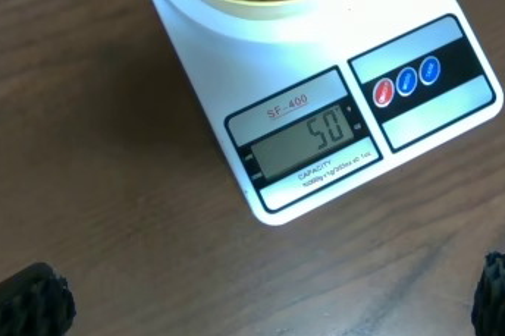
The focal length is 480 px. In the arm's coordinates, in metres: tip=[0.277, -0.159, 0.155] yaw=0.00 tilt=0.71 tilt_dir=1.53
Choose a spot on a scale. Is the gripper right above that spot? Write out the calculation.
Scale: at (216, 80)
Spot straight below the gripper: (260, 265)
Error right in the picture ≈ -0.025 m
Error up in the picture ≈ 0.094 m
Picture right, in the arm's axes = (cos(yaw), sin(yaw)) = (cos(0.00), sin(0.00)) = (1.000, 0.000)
Picture up, in the arm's axes = (-sin(yaw), cos(yaw)) = (0.000, 1.000)
Move = error right * picture right + error up * picture up = -0.025 * (1.000, 0.000) + 0.094 * (0.000, 1.000) = (-0.025, 0.094) m
Goal = tip + move = (0.277, -0.159) + (-0.025, 0.094) = (0.252, -0.065) m
Distance to move = sqrt((-0.025)^2 + 0.094^2) = 0.097 m
Lined up (within 0.02 m)? 0.097 >= 0.02, so no
